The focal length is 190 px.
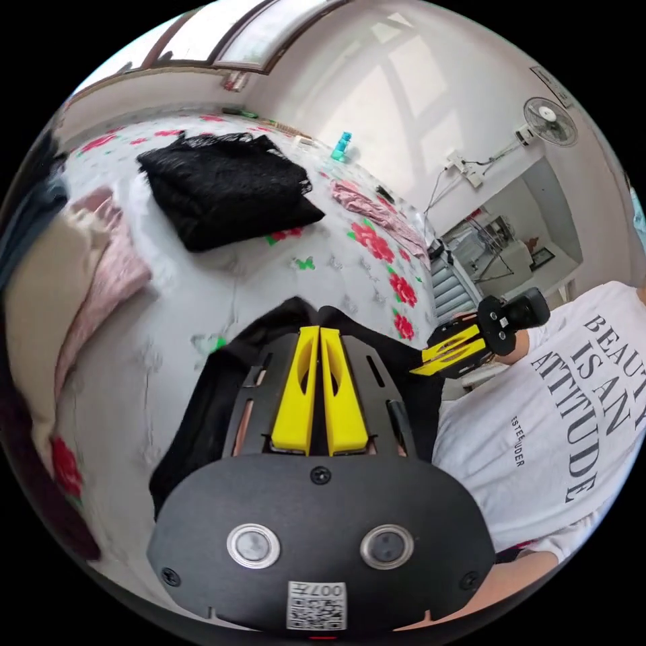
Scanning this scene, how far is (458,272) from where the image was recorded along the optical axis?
158.6cm

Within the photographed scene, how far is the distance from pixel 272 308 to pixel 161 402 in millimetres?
236

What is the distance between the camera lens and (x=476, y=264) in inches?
113.30

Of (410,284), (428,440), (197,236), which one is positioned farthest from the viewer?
(410,284)

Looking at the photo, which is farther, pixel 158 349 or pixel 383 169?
pixel 383 169

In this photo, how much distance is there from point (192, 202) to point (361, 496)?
0.409 meters

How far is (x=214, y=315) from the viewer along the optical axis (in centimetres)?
27.2

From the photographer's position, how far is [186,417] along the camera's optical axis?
181 mm

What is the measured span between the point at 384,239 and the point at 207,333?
2.740 feet

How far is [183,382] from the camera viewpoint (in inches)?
8.20

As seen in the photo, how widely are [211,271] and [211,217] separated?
0.098 meters

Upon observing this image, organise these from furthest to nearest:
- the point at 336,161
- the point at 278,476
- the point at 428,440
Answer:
the point at 336,161 → the point at 428,440 → the point at 278,476

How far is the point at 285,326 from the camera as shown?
306mm

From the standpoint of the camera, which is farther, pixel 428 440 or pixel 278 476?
pixel 428 440

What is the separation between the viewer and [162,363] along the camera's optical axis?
202 mm

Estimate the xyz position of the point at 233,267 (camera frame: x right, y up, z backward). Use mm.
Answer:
(-178, 119, -329)

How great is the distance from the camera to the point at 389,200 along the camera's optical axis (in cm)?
141.2

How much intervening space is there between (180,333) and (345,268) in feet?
1.409

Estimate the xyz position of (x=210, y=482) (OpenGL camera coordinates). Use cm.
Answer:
(-3.6, -4.8, -4.1)

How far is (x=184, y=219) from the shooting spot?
250 millimetres

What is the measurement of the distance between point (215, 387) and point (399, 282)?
66.6 centimetres

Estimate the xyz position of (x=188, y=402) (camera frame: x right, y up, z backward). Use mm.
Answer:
(-182, -97, -201)

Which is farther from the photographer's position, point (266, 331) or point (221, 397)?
point (266, 331)
